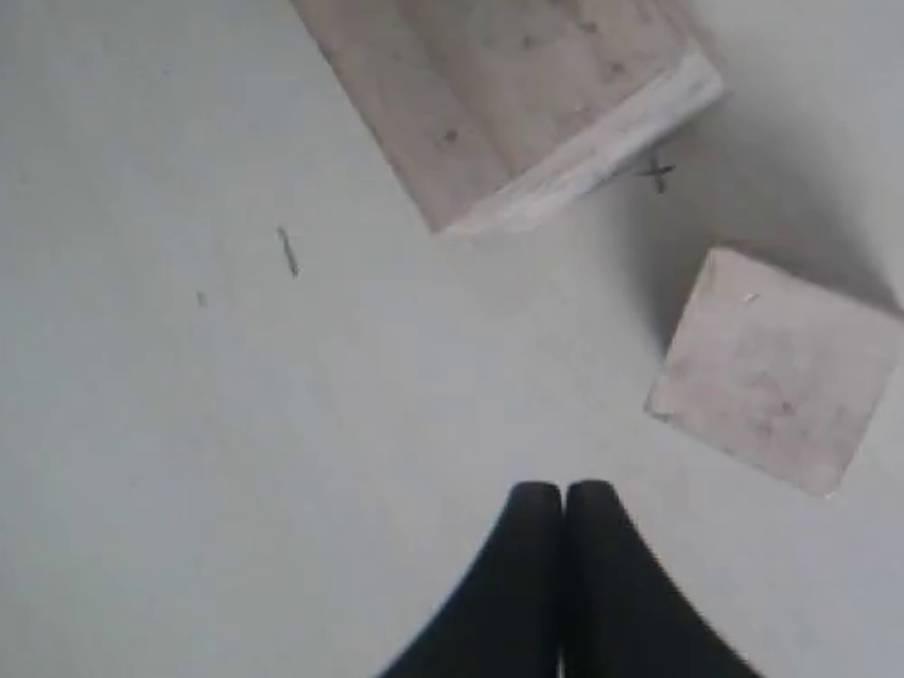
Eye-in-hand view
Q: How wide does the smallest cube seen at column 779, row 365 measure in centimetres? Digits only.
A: 3.9
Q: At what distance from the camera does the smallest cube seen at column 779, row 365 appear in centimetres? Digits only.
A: 16.8
